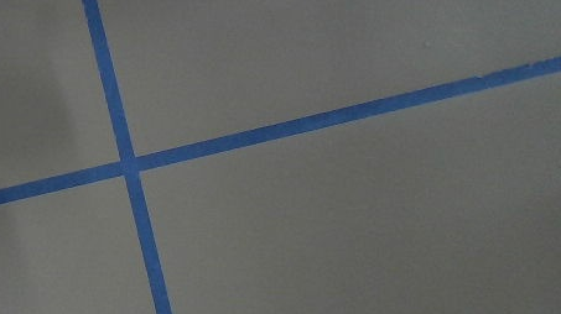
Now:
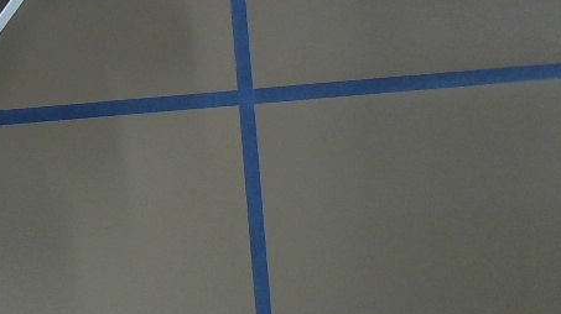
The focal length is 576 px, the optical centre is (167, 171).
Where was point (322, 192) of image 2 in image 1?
[216, 247]
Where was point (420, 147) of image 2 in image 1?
[303, 190]
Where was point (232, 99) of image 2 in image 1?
[116, 170]
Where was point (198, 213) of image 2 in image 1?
[100, 286]
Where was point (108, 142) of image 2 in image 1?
[3, 230]
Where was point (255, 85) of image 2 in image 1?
[137, 154]
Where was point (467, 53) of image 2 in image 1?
[334, 92]
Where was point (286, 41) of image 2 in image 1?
[160, 106]
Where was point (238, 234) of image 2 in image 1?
[142, 300]
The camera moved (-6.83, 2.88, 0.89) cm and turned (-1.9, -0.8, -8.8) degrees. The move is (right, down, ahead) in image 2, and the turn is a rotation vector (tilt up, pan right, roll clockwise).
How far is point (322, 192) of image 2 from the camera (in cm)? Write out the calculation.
Match in image 1: (216, 247)
Lens distortion: small
Corrected for the turn = (216, 247) rotated by (1.9, 0.8, 8.8) degrees = (213, 235)
Parallax in x = 213 - 322 = -109 px
Pixels from centre = 213 - 167 = 46 px
Depth = (focal length * move right - pixels from centre * move ahead) / parallax = (576 * (-6.83) - 46 * 0.89) / (-109) = (-3934.08 - 40.94) / (-109) = -3975.02 / (-109) = 36.5 cm
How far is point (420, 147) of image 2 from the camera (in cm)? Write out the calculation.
Match in image 1: (303, 190)
Lens distortion: small
Corrected for the turn = (303, 190) rotated by (1.9, 0.8, 8.8) degrees = (308, 192)
Parallax in x = 308 - 420 = -112 px
Pixels from centre = 308 - 167 = 141 px
Depth = (focal length * move right - pixels from centre * move ahead) / parallax = (576 * (-6.83) - 141 * 0.89) / (-112) = (-3934.08 - 125.49) / (-112) = -4059.57 / (-112) = 36.2 cm
